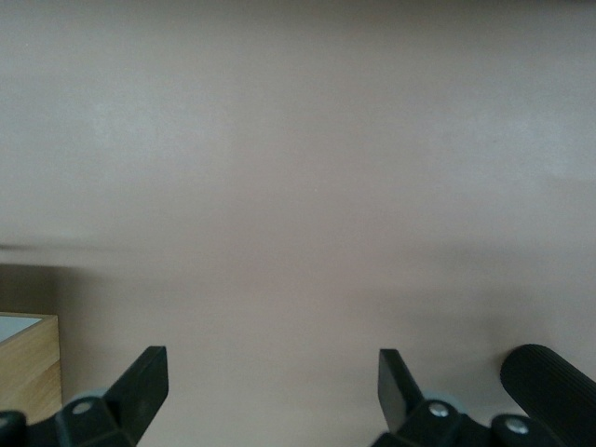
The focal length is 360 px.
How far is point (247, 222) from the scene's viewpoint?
536 mm

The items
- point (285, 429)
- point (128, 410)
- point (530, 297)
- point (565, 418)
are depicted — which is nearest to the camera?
point (128, 410)

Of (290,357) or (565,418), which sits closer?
(565,418)

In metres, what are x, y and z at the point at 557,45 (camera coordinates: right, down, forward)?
(0.353, -0.247, 0.491)

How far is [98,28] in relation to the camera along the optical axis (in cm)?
50.2

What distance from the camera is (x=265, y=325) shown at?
55.8 cm

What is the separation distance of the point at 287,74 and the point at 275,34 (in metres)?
0.055

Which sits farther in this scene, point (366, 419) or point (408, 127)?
point (366, 419)

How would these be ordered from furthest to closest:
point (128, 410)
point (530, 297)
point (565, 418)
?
1. point (530, 297)
2. point (565, 418)
3. point (128, 410)

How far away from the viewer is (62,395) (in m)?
0.584

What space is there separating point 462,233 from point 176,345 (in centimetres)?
47.1

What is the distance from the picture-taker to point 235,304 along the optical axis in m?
0.555

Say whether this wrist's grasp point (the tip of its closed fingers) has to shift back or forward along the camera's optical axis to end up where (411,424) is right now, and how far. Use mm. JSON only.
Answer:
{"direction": "back", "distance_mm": 65}

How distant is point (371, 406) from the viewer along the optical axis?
1.880ft

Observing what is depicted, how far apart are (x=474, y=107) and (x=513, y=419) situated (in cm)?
50.0

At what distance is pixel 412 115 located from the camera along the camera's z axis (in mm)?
509

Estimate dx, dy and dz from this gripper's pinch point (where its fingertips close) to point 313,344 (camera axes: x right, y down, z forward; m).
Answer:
(0.031, 0.126, 0.397)

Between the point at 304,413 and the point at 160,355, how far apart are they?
505 millimetres

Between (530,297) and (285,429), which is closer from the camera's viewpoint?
(530,297)

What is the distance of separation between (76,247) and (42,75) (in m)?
0.252

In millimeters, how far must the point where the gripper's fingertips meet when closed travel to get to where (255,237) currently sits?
381

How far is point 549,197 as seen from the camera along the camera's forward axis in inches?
20.51

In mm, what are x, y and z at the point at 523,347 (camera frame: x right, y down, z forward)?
(344, 189, 549)

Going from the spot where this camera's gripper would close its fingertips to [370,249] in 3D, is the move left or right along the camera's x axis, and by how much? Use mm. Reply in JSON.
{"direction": "right", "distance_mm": 115}

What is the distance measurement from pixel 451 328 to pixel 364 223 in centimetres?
21.4

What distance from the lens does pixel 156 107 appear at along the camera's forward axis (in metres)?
0.515

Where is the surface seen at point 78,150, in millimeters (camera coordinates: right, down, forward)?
(-327, -110, 527)
